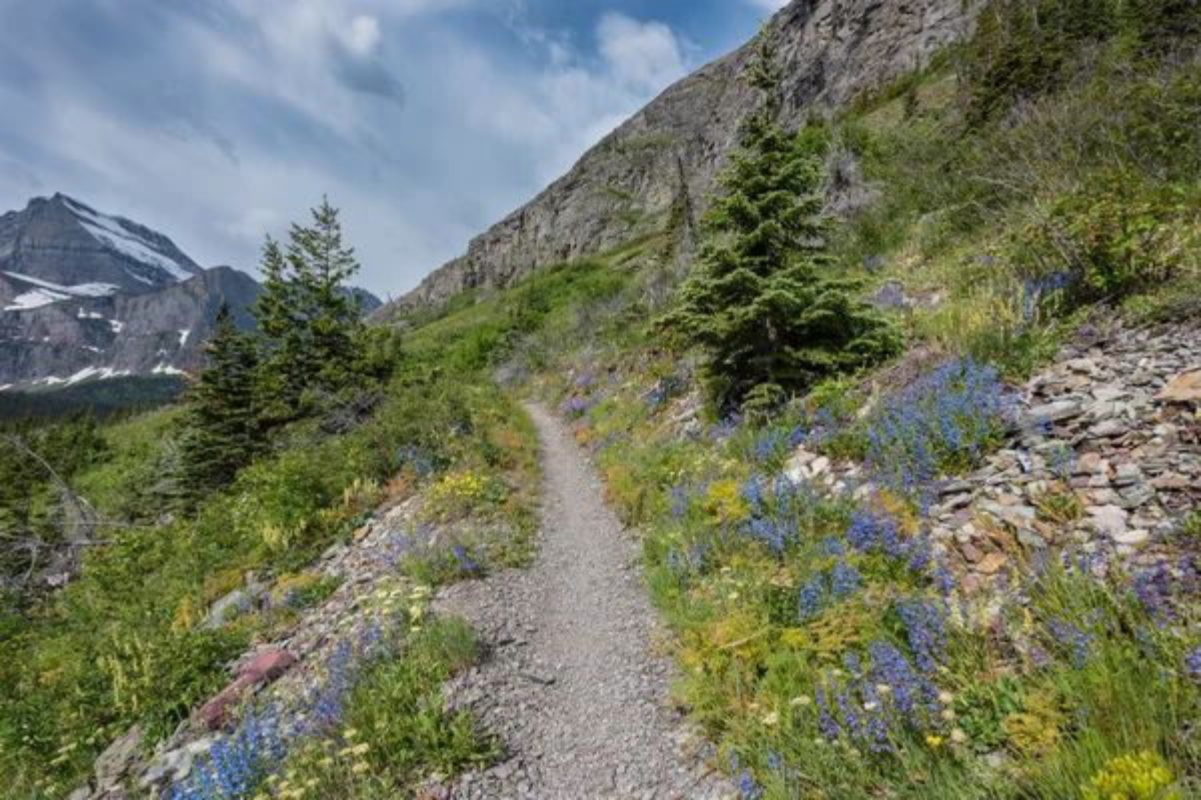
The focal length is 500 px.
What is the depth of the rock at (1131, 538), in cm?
340.6
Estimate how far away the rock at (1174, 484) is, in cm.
354.9
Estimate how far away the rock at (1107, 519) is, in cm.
361.3
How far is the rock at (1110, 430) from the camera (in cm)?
425.6
